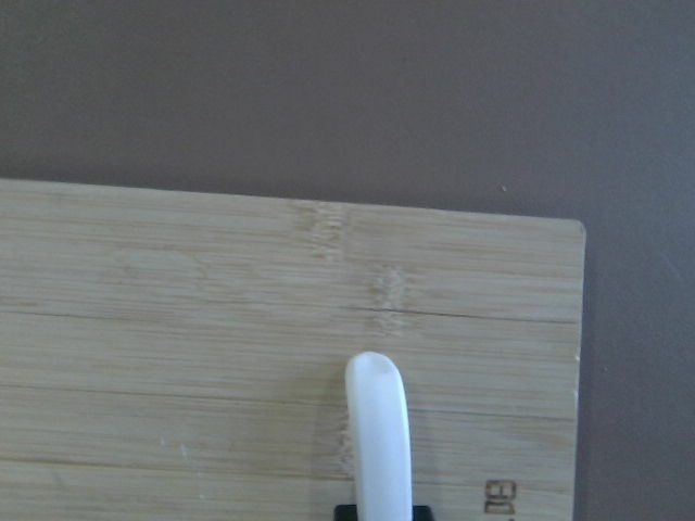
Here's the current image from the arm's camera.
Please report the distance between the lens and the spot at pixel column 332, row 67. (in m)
Approximately 0.179 m
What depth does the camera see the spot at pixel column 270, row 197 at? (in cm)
Approximately 17.5 cm
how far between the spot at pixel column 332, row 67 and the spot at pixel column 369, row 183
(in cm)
Approximately 4.4 cm
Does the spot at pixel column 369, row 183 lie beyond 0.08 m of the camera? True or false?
True
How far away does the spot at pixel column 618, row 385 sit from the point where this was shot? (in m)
Approximately 0.176 m
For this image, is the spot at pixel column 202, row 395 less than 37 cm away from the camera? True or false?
True
